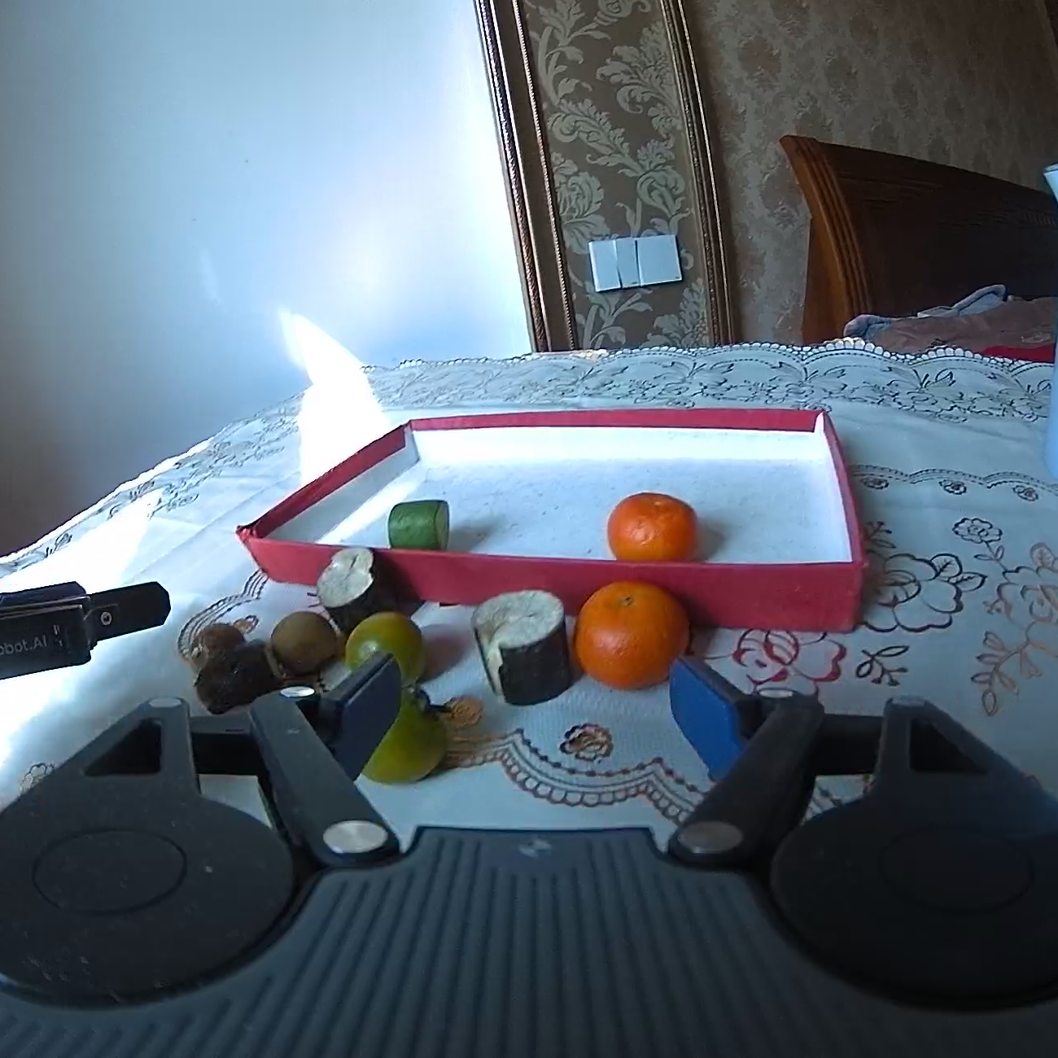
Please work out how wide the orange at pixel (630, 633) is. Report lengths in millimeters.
That'd be about 42 mm.
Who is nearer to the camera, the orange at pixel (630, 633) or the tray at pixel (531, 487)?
Looks like the orange.
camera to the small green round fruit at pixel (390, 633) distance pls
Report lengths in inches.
It's roughly 9.2 in from the lens.
